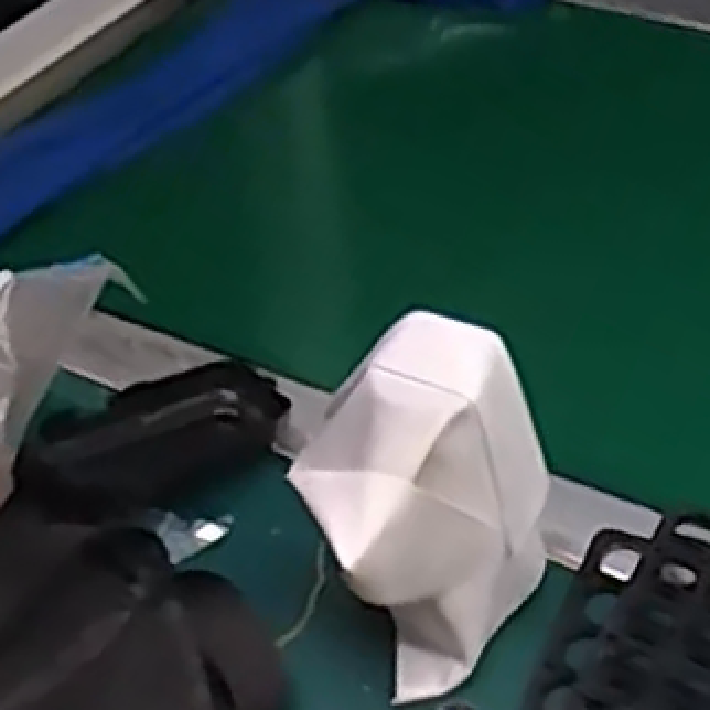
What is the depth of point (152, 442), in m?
0.595
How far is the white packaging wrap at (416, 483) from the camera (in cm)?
51.8
